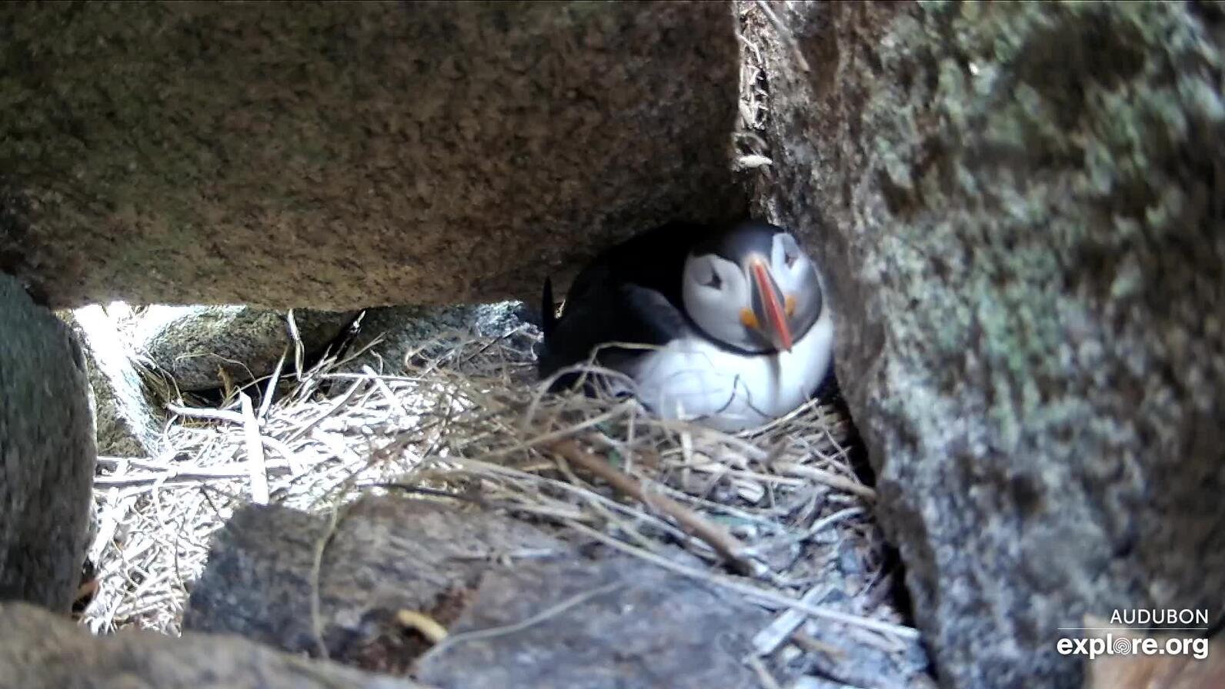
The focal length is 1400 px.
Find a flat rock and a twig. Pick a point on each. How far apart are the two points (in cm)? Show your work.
Flat rock: at (352, 570), depth ≈ 73.4 cm
Twig: at (750, 587), depth ≈ 73.7 cm
Offset across the image ≈ 21.0 cm
Depth offset = 73.7 - 73.4 = 0.3 cm
Distance = √(offset across the image² + depth offset²) = √(21.0² + 0.3²) = 21.0 cm
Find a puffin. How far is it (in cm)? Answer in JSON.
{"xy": [696, 323], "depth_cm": 88.1}
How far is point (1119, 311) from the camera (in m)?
0.614
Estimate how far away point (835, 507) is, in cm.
80.7
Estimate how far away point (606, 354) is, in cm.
89.5
